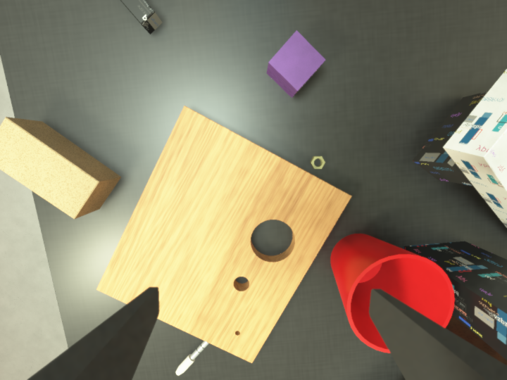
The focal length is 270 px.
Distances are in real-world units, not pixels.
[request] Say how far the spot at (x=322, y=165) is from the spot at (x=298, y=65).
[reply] ~10.0 cm
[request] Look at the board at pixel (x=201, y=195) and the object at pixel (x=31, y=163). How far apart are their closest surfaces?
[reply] ~3.2 cm
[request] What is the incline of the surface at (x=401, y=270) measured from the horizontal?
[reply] ~82°
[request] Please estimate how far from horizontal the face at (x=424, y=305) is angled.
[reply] ~82°
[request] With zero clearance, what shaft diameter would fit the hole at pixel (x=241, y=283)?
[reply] ~1.7 cm
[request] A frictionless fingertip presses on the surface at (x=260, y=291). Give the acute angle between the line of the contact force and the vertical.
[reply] ~0°
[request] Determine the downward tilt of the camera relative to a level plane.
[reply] ~81°
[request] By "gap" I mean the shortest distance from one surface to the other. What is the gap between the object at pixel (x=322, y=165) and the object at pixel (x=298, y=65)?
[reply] ~6.4 cm
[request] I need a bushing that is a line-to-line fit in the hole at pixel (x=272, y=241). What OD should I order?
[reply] ~4.7 cm
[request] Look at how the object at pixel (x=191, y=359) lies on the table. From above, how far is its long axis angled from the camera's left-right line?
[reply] ~49°
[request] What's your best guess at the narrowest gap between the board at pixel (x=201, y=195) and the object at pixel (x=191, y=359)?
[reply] ~0.6 cm
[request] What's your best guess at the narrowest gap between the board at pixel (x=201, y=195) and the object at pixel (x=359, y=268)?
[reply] ~1.7 cm
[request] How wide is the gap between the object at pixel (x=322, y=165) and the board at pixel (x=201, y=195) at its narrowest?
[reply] ~0.7 cm
